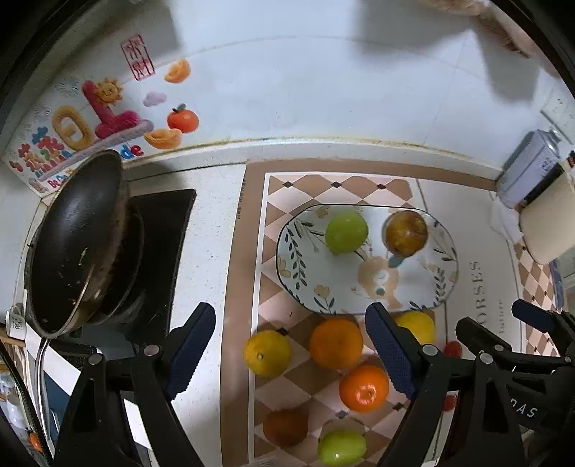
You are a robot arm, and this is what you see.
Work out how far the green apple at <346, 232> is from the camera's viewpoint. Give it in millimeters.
~269 millimeters

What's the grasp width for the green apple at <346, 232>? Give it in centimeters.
~6.0 centimeters

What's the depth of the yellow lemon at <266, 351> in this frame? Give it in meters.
~0.216 meters

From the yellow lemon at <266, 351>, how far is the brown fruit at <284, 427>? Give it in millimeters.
~99 millimeters

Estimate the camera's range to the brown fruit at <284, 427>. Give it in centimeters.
~18.4 centimeters

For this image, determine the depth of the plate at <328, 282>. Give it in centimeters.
~28.9 centimeters

